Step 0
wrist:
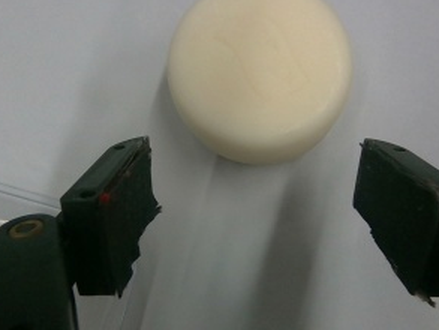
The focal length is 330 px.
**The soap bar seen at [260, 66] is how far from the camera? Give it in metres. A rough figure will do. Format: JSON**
{"value_m": 0.11}

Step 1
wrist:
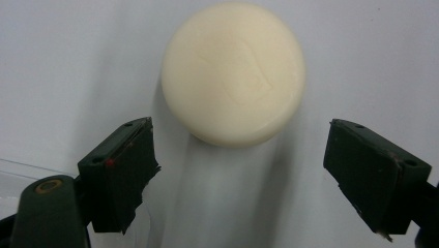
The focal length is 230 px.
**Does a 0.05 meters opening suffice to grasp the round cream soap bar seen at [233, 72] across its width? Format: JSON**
{"value": false}

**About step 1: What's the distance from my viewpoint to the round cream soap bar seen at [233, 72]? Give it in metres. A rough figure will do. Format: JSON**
{"value_m": 0.10}

